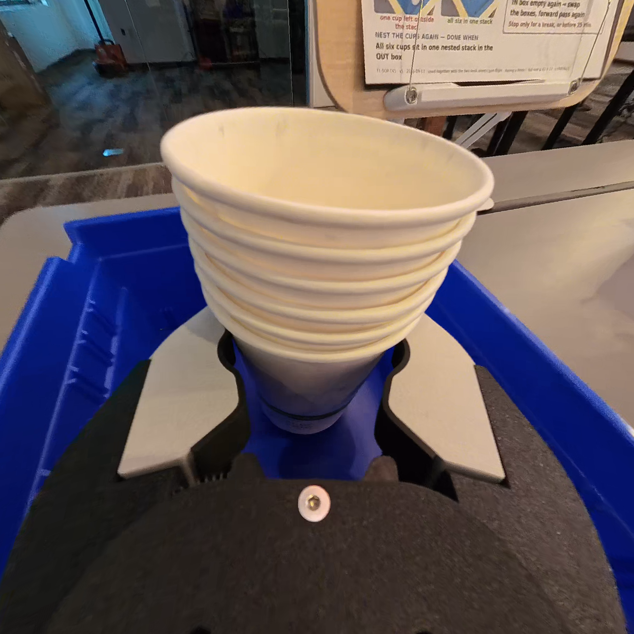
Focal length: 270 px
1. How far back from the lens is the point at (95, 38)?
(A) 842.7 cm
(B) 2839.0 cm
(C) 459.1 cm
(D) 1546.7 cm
C
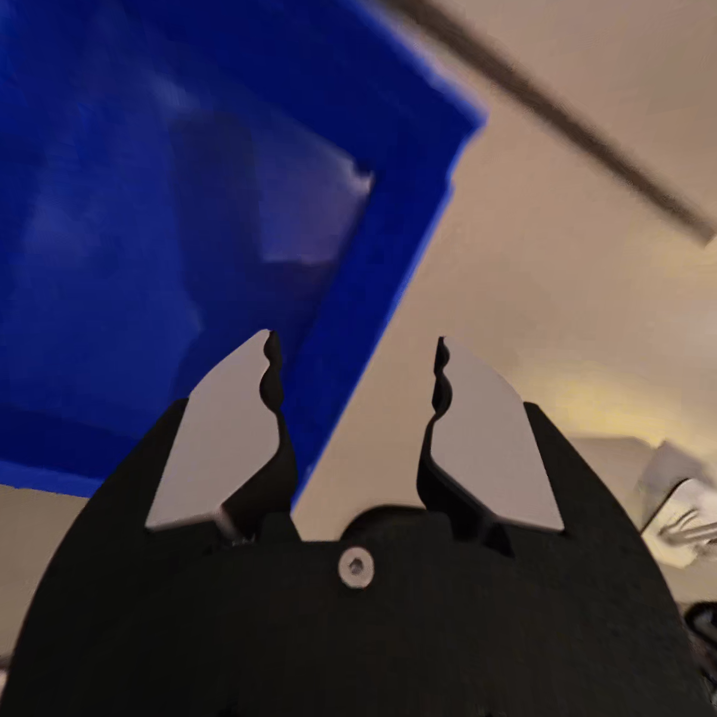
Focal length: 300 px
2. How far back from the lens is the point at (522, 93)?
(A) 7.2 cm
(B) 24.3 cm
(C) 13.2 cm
B
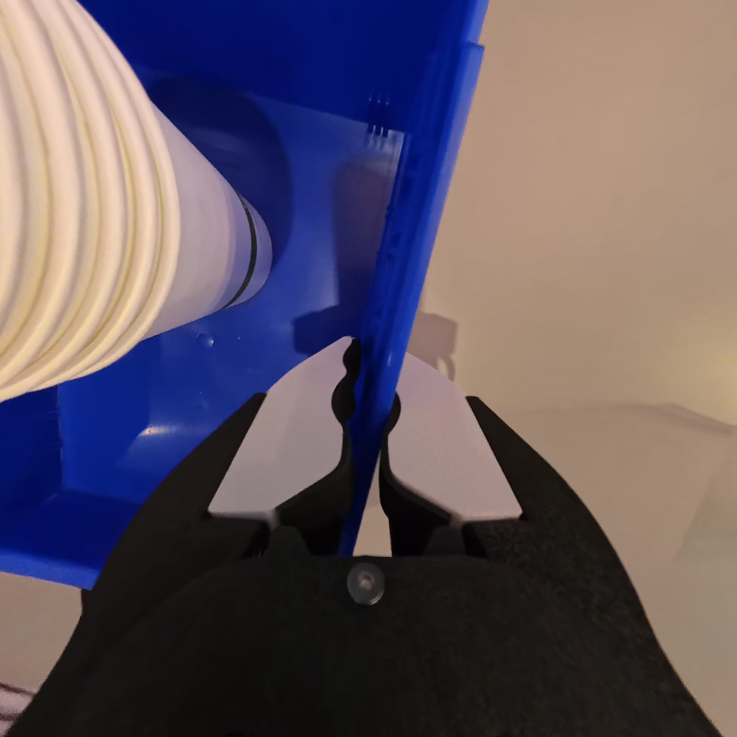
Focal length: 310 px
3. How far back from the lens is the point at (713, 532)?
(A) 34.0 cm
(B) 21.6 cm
B
